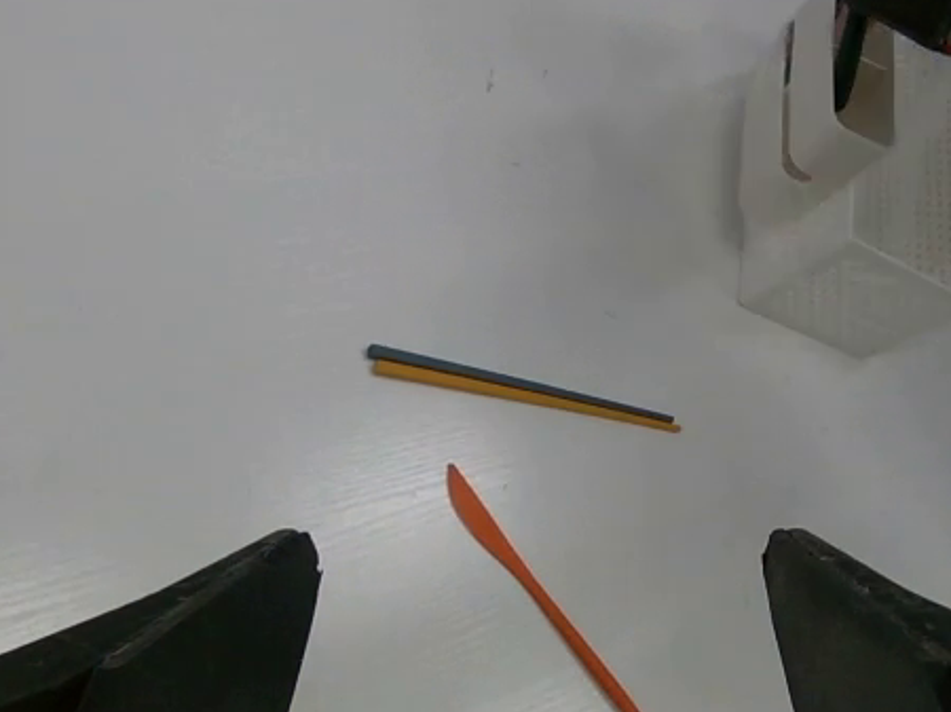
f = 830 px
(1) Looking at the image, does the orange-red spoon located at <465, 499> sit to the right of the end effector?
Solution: No.
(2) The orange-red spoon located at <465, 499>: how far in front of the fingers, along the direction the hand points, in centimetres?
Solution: 16.8
